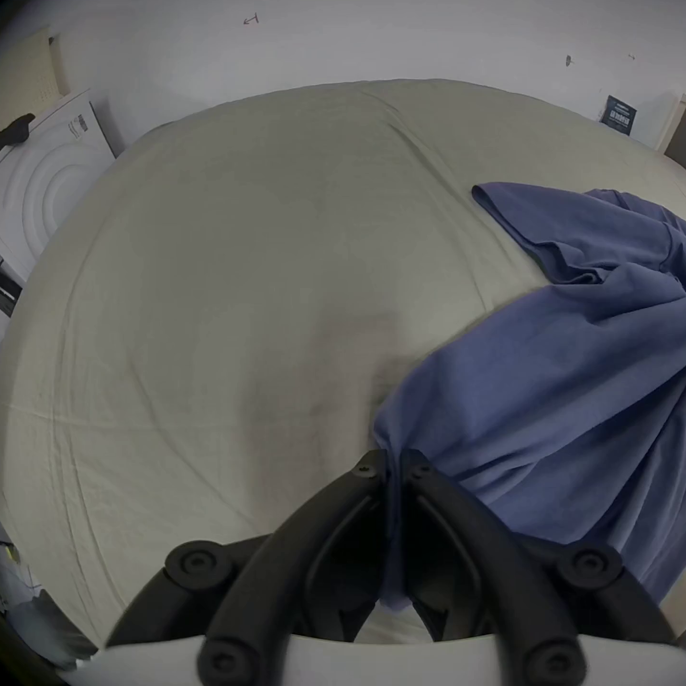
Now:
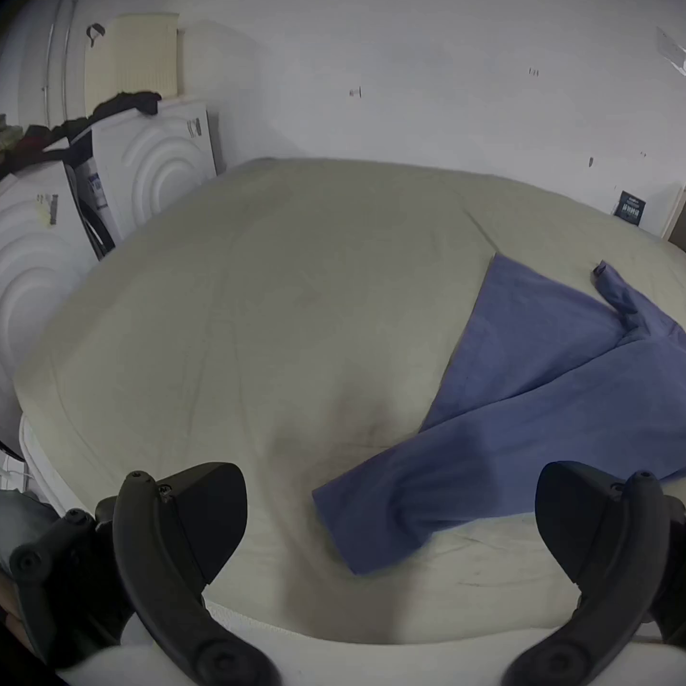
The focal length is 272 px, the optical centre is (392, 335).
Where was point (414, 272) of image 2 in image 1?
[267, 271]
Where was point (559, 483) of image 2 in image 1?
on the gripper
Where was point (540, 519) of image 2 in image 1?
on the gripper
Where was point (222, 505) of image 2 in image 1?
on the gripper
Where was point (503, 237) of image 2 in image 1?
[450, 158]
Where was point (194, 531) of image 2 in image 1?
on the gripper
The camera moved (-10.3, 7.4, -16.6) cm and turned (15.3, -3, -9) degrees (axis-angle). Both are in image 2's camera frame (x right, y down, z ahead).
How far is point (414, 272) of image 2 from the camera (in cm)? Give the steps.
Same point in image 1: (267, 271)
Lens distortion: too large to triangulate
Estimated depth ≈ 35.1 cm
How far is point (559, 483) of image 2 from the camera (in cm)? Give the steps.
Same point in image 1: it moves with the camera, so can't triangulate
Estimated depth ≈ 6.8 cm
